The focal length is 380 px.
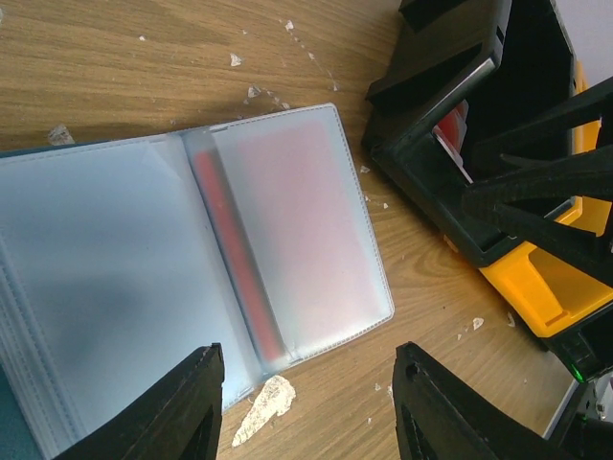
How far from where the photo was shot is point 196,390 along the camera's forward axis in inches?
3.05

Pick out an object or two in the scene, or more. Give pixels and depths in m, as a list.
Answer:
- red card (235, 259): 0.137 m
- holder (421, 110): 0.187 m
- black bin (431, 182): 0.208 m

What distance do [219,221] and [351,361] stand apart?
106mm

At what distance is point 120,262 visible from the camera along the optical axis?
11.2 cm

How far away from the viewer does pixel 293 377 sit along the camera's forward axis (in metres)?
0.167

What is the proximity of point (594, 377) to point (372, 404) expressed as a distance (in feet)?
0.965

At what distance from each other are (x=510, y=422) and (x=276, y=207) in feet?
0.343

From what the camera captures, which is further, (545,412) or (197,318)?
(545,412)

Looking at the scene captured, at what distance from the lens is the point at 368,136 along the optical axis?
21.5 cm

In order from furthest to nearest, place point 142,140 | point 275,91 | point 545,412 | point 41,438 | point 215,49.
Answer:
point 545,412
point 275,91
point 215,49
point 142,140
point 41,438

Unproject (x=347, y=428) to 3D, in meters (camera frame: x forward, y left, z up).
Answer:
(0.185, -0.021, -0.096)

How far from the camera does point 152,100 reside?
138mm

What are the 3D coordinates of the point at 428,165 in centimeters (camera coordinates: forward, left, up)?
(20.2, -6.6, 3.7)

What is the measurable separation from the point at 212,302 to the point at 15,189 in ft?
0.214

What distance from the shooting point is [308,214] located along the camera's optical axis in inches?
5.87

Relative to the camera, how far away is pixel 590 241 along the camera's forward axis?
0.166 metres

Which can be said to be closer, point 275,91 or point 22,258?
point 22,258

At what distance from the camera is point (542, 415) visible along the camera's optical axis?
363mm
